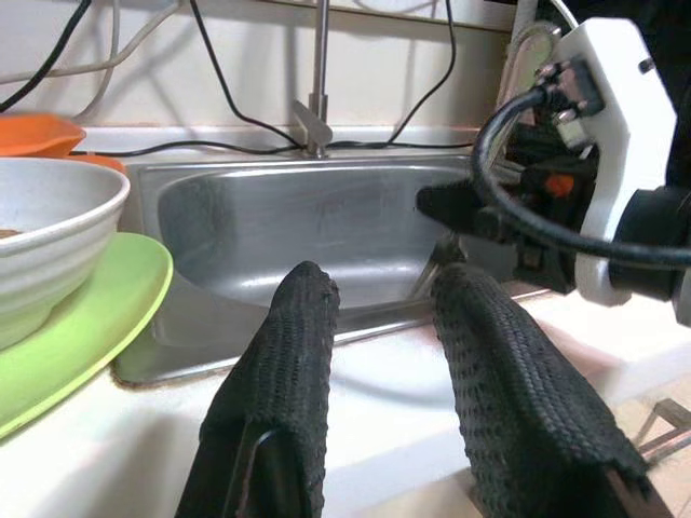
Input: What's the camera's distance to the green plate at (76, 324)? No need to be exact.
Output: approx. 20 centimeters
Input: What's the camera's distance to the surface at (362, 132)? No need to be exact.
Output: approx. 72 centimeters
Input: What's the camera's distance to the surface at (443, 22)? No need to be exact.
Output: approx. 69 centimeters
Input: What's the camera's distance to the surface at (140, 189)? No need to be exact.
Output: approx. 46 centimeters
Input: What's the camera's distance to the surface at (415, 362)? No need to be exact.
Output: approx. 23 centimeters
